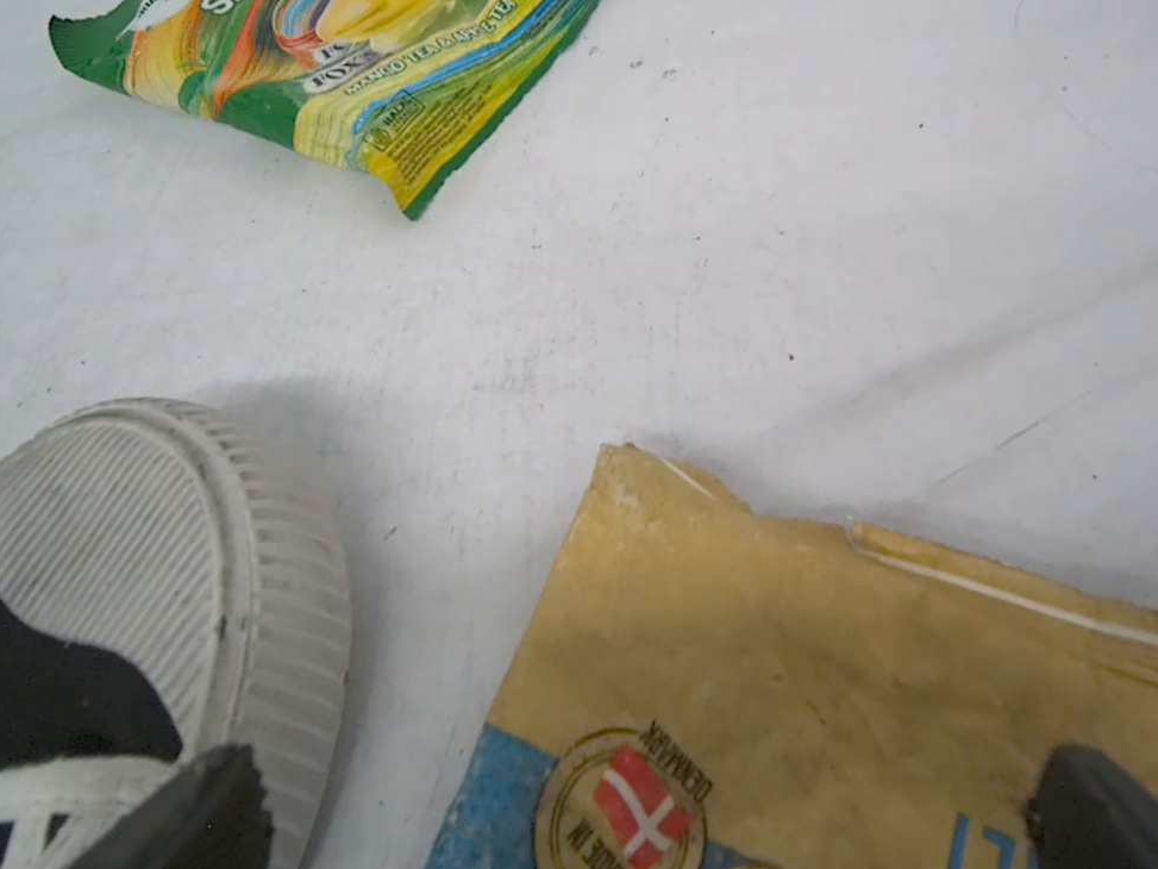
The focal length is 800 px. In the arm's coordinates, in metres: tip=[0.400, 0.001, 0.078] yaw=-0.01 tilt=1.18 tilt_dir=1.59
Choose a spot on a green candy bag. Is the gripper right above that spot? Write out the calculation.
Green candy bag: pixel (342, 30)
Where the gripper would land: (676, 868)
Error right in the picture ≈ -0.110 m
Error up in the picture ≈ 0.222 m
Picture right, in the arm's axes = (cos(yaw), sin(yaw)) = (cos(-0.01), sin(-0.01)) = (1.000, -0.010)
Picture up, in the arm's axes = (-sin(yaw), cos(yaw)) = (0.010, 1.000)
Move = error right · picture right + error up · picture up = -0.110 · (1.000, -0.010) + 0.222 · (0.010, 1.000) = (-0.108, 0.223) m
Goal = tip + move = (0.400, 0.001) + (-0.108, 0.223) = (0.292, 0.224) m
Distance to move = √((-0.108)² + 0.223²) = 0.248 m
Lined up (within 0.02 m)? 0.248 ≥ 0.02, so no
